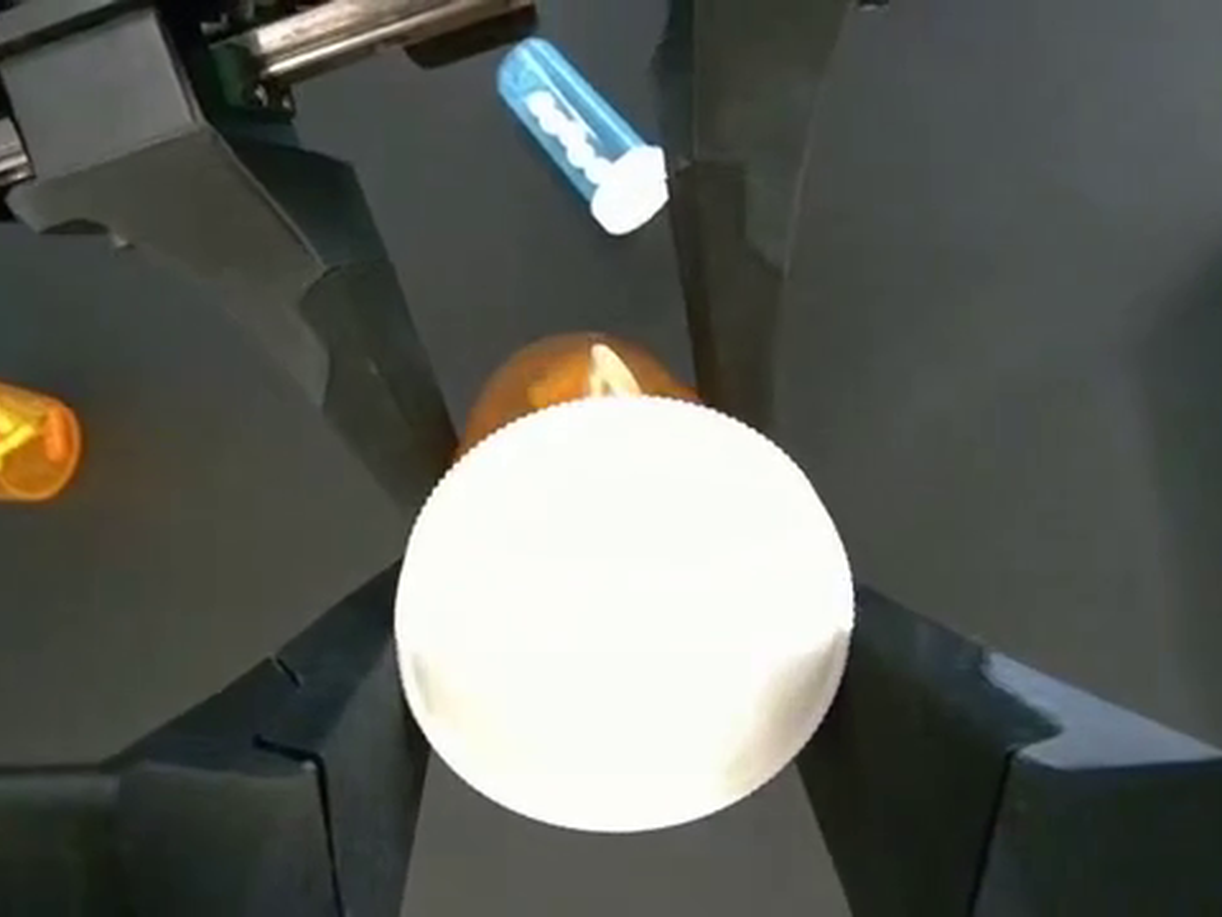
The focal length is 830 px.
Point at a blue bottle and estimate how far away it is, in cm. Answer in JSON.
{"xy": [612, 164], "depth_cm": 23.3}
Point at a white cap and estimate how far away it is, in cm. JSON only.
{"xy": [625, 607], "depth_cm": 7.5}
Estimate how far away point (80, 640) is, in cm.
28.2
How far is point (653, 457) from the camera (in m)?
0.074
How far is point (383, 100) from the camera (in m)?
0.280
